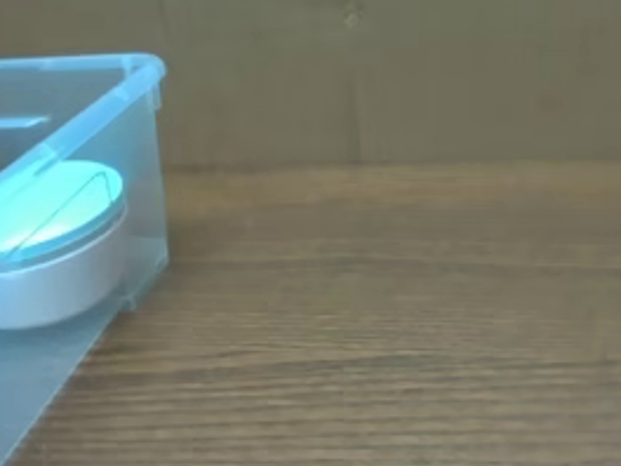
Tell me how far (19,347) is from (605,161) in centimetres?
44.6

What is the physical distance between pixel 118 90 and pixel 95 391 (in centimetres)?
16.5

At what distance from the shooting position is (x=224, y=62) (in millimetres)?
620

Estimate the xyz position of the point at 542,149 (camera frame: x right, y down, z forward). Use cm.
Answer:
(18.6, -6.7, 60.4)

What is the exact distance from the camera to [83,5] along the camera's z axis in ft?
2.027

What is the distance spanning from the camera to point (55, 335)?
40.3cm

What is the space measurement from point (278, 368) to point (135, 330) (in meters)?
0.100

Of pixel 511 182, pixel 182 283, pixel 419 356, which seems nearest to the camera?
pixel 419 356

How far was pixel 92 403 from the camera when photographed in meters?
0.404

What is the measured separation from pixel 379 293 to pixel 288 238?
99mm

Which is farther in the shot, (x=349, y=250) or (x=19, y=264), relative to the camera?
(x=349, y=250)

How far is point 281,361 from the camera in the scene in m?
0.418

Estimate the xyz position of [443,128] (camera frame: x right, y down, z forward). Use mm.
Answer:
(108, -85, 611)

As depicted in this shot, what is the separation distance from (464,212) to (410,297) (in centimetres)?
11.3

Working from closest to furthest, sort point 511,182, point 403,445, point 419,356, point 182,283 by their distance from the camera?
point 403,445, point 419,356, point 182,283, point 511,182

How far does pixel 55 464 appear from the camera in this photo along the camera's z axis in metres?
0.369

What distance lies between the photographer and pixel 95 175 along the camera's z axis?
1.380 feet

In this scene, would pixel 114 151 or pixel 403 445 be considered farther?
pixel 114 151

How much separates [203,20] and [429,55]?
18.1cm

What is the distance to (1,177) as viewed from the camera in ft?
1.096

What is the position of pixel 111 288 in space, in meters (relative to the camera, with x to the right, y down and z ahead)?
(-0.116, 0.032, 0.454)

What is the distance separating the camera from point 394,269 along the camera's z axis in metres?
0.489
